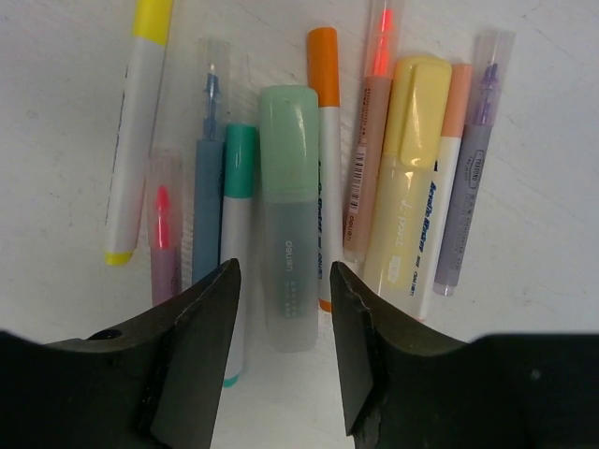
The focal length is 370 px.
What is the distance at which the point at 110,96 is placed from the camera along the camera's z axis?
5.80 inches

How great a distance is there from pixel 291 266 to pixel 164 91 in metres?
0.09

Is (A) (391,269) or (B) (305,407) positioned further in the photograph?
(B) (305,407)

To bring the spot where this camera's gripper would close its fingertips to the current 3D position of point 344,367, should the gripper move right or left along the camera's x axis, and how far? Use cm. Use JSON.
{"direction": "right", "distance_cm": 1.9}

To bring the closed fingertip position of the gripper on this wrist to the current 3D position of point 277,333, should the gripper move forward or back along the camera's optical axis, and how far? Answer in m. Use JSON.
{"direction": "forward", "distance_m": 0.022}

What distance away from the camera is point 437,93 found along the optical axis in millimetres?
147

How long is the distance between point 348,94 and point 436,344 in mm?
118

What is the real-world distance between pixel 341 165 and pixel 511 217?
0.299ft

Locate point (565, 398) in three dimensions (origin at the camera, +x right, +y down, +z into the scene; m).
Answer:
(0.023, 0.014, 0.031)

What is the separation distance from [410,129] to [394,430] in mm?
118

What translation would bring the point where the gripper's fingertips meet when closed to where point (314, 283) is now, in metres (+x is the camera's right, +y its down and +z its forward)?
(0.013, 0.008, 0.017)

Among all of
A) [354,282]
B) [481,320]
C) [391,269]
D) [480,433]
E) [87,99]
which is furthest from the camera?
[481,320]

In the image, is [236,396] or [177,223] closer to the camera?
[177,223]

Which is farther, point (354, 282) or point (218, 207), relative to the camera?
point (218, 207)

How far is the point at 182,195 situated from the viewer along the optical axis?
159 mm

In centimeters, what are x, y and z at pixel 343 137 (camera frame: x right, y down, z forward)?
(1.9, -4.1, 16.2)

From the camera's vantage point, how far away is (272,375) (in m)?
0.19

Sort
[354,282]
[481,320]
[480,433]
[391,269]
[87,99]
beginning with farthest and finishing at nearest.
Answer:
[481,320], [391,269], [87,99], [354,282], [480,433]

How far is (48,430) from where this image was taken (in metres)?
0.04

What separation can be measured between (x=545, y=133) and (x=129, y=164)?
0.619 ft

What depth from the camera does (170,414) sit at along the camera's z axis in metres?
0.07

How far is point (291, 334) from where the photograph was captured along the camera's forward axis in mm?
171

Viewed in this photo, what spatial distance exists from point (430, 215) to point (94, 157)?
0.15 metres

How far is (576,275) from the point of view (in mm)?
193

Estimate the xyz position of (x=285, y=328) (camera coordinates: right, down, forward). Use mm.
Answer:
(-6, 46, 169)

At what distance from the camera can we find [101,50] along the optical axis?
143 millimetres

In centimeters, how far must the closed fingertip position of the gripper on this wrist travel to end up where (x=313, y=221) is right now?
2.5
